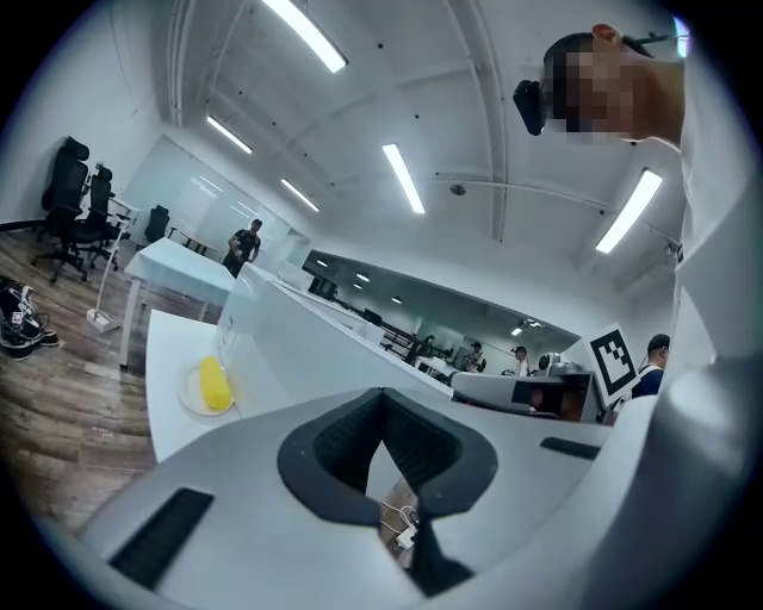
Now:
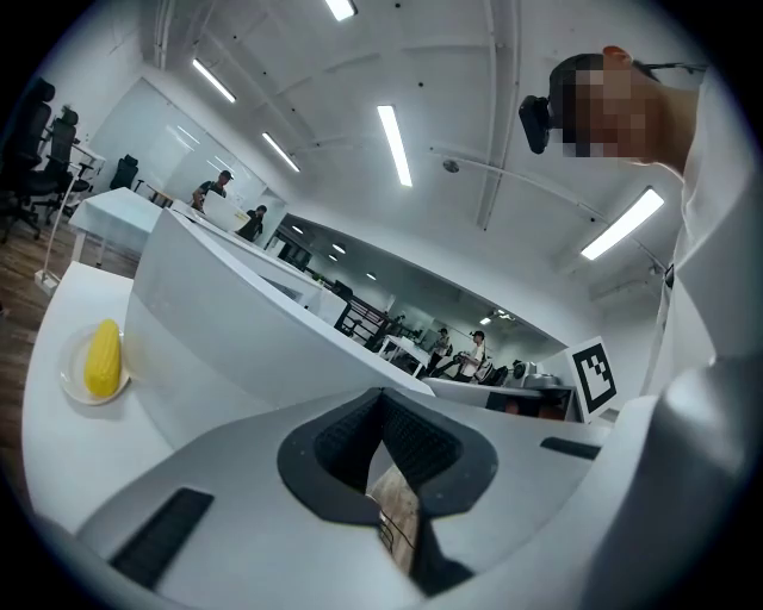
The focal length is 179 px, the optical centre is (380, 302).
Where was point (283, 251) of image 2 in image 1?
[312, 285]
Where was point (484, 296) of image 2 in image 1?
[511, 307]
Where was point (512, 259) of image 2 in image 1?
[532, 265]
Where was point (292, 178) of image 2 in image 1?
[313, 217]
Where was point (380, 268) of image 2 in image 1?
[405, 292]
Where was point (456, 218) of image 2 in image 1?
[471, 235]
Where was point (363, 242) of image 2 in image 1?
[385, 269]
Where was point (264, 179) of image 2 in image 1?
[287, 220]
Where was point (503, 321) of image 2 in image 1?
[534, 329]
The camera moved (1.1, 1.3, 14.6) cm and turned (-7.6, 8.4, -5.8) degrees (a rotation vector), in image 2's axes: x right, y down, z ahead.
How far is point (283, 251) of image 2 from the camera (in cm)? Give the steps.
Match in image 1: (312, 285)
Lens distortion: too large to triangulate
Estimated depth ≈ 344.9 cm
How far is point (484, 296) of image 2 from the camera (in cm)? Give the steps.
Match in image 1: (511, 307)
Lens distortion: too large to triangulate
Estimated depth ≈ 304.9 cm
